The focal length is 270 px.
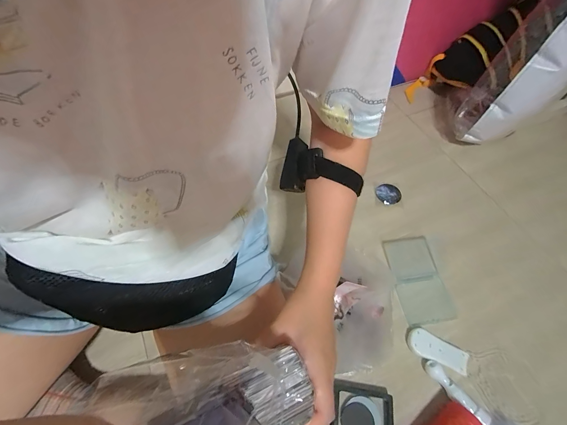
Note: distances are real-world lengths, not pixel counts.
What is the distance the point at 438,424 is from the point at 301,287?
325 mm

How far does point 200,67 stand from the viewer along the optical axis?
15.5 centimetres

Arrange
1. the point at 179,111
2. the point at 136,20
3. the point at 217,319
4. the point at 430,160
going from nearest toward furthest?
the point at 136,20
the point at 179,111
the point at 217,319
the point at 430,160

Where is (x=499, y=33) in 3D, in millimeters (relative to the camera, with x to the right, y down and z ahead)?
(552, -456, 702)

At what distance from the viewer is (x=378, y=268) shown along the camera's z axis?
546 mm

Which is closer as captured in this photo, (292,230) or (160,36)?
(160,36)

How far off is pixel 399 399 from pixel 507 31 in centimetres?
89.9

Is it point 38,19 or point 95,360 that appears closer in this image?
point 38,19

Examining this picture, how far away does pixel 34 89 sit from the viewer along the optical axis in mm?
162

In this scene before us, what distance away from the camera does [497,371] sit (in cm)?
46.7

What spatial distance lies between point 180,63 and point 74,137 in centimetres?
10.0

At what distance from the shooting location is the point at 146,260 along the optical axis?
0.888 ft

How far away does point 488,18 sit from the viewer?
2.445 feet

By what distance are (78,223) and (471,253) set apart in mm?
674

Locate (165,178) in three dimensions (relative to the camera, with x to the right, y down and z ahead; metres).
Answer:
(-0.094, -0.027, 0.219)

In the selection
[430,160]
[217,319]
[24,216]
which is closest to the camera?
[24,216]

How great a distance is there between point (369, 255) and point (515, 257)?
0.311m

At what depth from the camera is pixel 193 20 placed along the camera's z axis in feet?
0.458

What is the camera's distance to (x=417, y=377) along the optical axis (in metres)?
0.456

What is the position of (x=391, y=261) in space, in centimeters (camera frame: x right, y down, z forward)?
(21.8, 9.9, 55.6)

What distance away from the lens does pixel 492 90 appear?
661 millimetres

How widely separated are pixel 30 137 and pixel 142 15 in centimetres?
11.7
